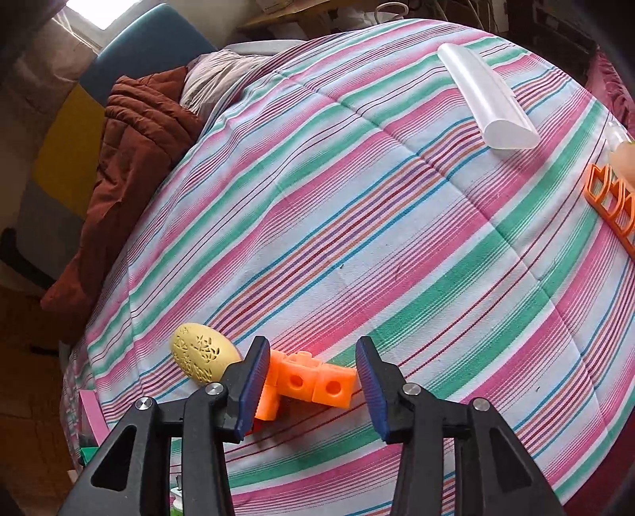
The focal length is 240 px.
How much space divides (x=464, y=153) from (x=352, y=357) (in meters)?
0.159

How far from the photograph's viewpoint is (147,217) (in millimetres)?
277

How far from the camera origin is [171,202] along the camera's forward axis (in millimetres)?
253

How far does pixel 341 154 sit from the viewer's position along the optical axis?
0.576 feet

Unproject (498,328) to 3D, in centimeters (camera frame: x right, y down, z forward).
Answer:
(10.1, 2.8, 10.2)

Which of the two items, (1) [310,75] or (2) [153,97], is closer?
(1) [310,75]

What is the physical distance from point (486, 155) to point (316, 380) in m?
0.187

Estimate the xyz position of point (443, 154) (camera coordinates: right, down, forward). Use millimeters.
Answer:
(94, -87, 140)

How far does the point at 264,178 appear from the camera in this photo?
201 mm

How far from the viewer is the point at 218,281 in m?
0.189

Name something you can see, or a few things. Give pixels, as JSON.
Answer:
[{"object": "white translucent tube", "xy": [486, 99]}]

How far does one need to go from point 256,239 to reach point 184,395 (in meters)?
0.149

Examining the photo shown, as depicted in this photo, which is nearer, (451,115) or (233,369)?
(233,369)

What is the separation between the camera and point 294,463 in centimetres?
12.4

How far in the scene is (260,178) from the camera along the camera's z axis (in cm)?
20.2

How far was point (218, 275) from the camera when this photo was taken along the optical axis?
19.1cm

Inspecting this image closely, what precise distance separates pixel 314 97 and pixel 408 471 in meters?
0.293

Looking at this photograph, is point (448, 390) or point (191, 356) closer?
point (448, 390)
